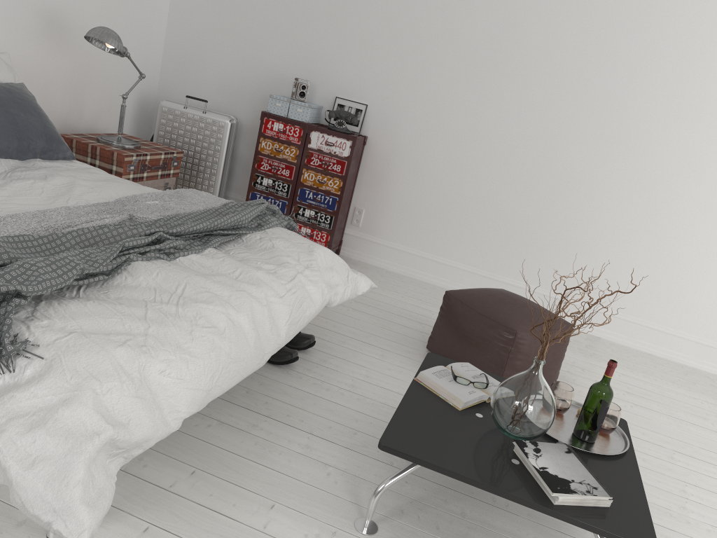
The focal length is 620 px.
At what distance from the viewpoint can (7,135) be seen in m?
2.94

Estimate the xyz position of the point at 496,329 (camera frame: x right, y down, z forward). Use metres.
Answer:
(0.68, 0.30, 3.04)

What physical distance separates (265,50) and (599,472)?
3876 millimetres

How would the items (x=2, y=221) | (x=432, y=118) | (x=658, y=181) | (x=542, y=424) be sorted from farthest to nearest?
1. (x=432, y=118)
2. (x=658, y=181)
3. (x=2, y=221)
4. (x=542, y=424)

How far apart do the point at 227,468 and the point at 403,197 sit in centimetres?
295

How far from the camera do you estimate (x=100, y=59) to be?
4.34 m

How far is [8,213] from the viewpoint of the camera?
2443mm

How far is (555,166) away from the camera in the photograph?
169 inches

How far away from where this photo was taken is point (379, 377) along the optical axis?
2984 millimetres

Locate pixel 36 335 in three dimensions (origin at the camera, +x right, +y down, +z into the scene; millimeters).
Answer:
(-805, 167, 1550)

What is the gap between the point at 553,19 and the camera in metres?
4.10

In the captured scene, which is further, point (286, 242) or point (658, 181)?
point (658, 181)

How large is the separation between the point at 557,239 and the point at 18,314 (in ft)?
11.8

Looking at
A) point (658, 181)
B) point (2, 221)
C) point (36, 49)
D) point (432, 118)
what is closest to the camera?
point (2, 221)

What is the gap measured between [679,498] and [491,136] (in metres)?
2.63

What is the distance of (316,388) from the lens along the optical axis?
2.74 meters

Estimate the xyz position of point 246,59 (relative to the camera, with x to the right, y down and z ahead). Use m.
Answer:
(-0.87, -1.61, 4.78)

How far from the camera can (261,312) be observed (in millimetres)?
2234

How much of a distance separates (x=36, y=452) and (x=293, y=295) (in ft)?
4.10

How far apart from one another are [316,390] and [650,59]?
3061mm

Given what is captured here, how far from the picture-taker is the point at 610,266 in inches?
170

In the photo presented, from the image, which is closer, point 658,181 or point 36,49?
point 36,49
